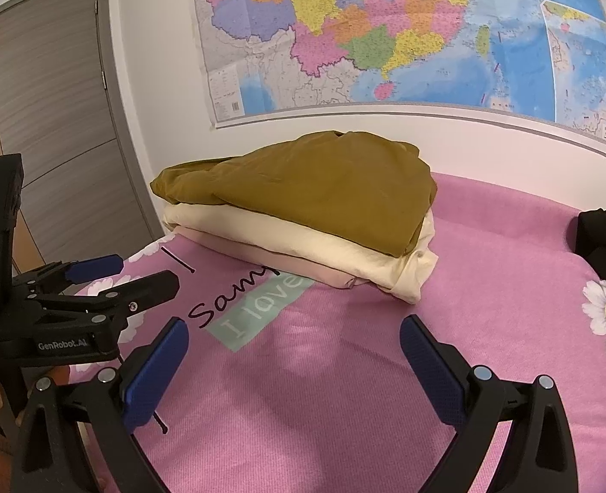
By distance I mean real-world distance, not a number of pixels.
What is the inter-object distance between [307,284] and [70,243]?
4.417 feet

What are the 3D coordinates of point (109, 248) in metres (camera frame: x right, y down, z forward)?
(-1.026, 0.004, 1.143)

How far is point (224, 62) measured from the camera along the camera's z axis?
51.9cm

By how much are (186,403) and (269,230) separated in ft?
0.573

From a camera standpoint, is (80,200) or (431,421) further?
(80,200)

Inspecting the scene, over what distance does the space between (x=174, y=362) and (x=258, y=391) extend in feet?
0.349

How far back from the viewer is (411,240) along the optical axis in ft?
0.708

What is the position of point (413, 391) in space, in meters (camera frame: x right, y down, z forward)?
(0.076, 0.097, 0.150)

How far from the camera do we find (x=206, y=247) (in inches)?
13.77

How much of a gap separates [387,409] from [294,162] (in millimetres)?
236

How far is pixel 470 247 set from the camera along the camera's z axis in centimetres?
26.8

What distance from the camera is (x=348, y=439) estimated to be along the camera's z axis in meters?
0.130

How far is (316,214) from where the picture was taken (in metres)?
0.231

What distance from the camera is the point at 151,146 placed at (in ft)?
3.376

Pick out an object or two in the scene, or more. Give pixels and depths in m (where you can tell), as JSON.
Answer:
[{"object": "grey door", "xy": [47, 119]}, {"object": "olive-brown garment", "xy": [326, 187], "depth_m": 0.237}]

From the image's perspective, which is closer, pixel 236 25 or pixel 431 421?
pixel 431 421

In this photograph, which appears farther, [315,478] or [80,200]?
[80,200]

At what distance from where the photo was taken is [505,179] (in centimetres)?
29.3
